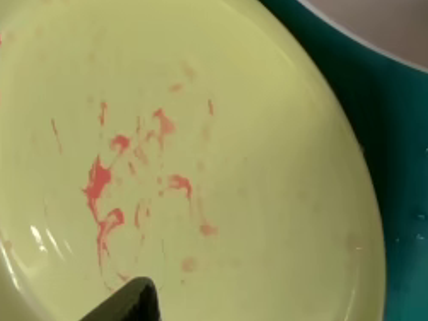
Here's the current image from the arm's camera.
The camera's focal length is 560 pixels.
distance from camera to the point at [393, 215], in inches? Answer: 6.6in
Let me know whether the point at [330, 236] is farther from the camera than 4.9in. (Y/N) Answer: Y
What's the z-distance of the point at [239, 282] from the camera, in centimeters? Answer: 19.4cm
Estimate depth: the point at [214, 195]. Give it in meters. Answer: 0.188m
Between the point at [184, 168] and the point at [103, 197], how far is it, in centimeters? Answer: 4.1cm
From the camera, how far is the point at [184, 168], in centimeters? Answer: 19.0cm
